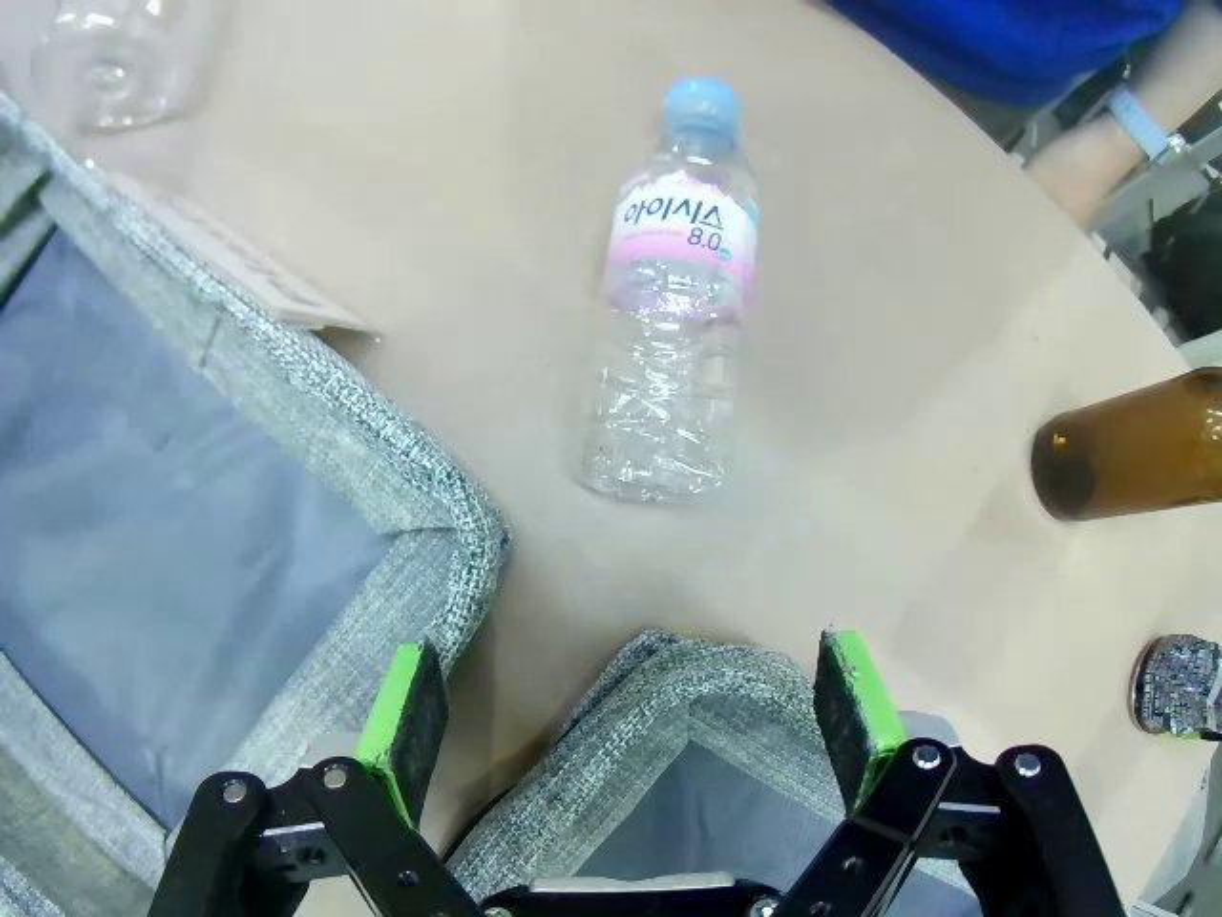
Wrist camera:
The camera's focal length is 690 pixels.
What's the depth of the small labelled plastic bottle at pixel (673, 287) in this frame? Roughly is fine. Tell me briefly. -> 23 centimetres.
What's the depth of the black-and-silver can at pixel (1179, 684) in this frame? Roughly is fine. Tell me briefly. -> 27 centimetres.
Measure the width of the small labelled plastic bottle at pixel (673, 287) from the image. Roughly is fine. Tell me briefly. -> 5 centimetres or so.
